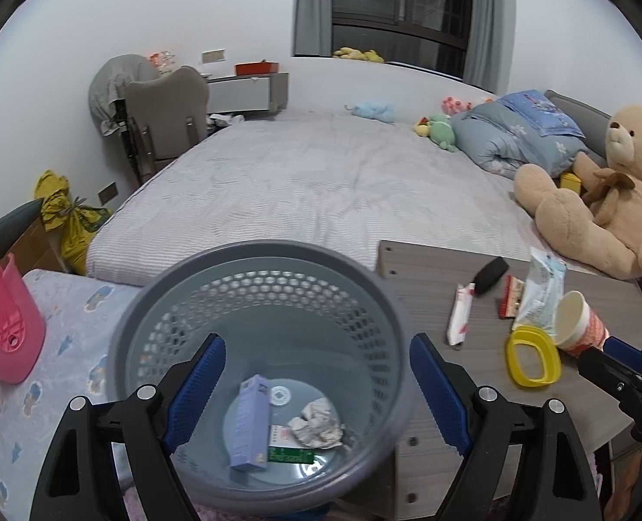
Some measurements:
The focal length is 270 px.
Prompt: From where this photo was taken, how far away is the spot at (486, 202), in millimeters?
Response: Approx. 724 mm

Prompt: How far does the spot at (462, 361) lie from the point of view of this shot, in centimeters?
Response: Approx. 21.3 cm

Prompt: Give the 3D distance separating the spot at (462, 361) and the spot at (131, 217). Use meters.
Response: Approx. 0.715 m

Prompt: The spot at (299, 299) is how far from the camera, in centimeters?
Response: Approx. 32.4 cm

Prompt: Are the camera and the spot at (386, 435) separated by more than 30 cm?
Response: Nope

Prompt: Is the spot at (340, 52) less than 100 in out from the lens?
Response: Yep

